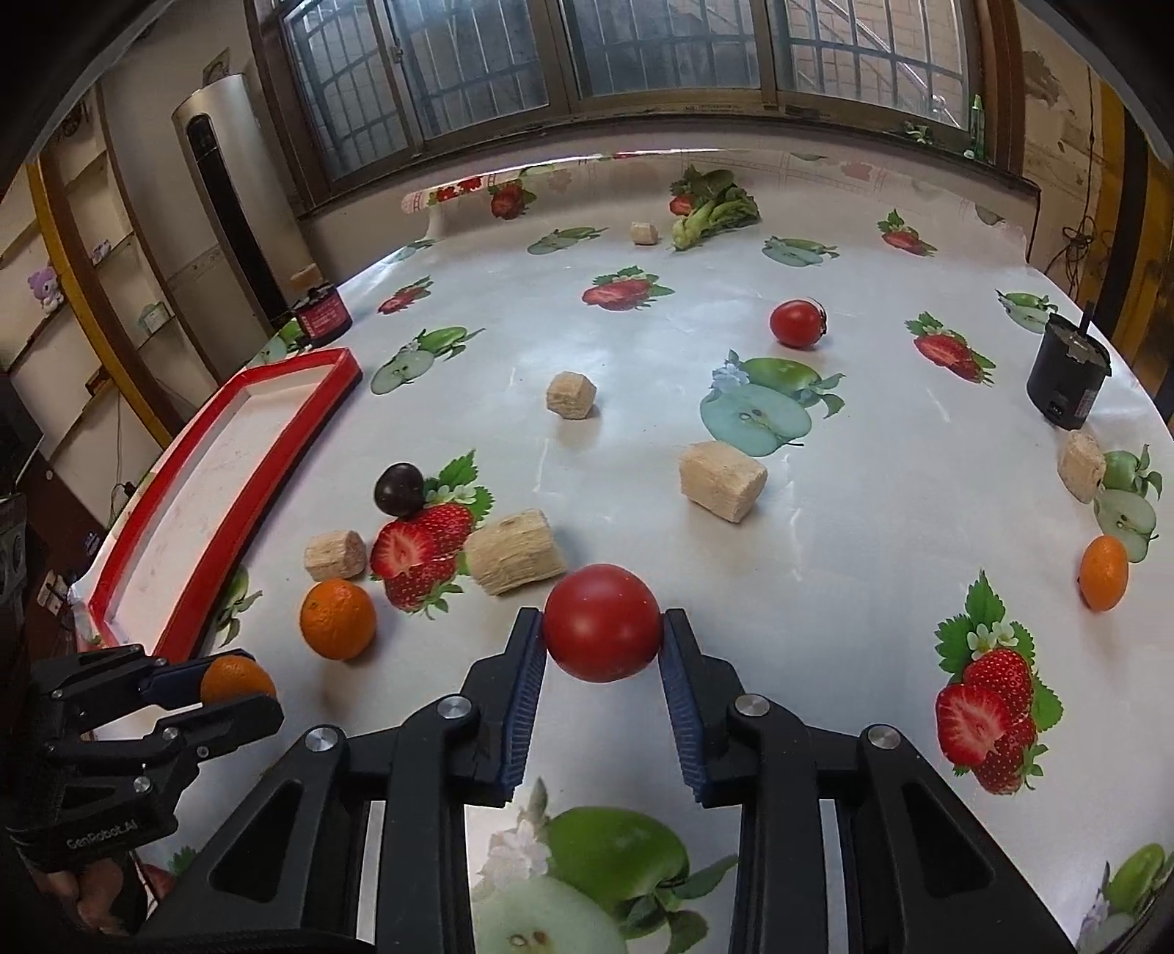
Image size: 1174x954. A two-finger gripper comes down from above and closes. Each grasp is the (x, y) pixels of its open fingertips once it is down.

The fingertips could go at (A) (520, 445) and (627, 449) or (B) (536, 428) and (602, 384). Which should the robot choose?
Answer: B

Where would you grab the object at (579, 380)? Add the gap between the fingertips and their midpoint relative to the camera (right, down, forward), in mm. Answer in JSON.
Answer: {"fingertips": [[552, 445], [597, 376]], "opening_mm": 60, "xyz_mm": [-12, -54, 245]}

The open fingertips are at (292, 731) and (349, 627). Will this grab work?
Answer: No

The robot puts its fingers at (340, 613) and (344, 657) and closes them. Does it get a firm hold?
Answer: No

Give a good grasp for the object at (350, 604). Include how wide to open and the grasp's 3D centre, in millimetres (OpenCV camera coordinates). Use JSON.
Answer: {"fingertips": [[319, 682], [384, 580]], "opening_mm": 58, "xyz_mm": [-111, 56, 175]}

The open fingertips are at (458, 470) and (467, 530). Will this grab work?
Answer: No

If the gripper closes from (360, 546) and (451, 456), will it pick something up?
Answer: No

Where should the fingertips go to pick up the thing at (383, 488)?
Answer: [[370, 528], [442, 472]]

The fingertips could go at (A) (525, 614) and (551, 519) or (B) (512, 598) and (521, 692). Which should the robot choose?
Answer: A

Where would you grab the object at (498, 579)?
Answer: [[471, 523], [580, 619]]

